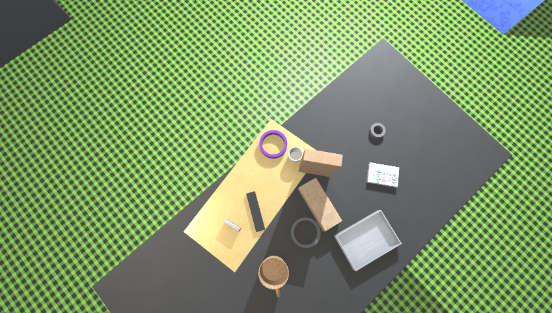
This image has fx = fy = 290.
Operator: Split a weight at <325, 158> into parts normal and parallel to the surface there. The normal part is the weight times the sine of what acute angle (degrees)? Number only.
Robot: 90
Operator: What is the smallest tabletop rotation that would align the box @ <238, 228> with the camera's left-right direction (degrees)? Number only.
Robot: 32
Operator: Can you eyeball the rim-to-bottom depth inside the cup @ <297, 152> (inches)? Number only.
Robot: 1.6
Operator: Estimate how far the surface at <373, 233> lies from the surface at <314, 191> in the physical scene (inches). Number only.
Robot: 9.3
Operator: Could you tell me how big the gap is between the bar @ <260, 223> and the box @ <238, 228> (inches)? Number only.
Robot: 1.7
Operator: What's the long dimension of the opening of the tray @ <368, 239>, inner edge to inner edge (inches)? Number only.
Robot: 6.4
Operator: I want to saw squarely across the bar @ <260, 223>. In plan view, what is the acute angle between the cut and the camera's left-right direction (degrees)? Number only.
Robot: 17
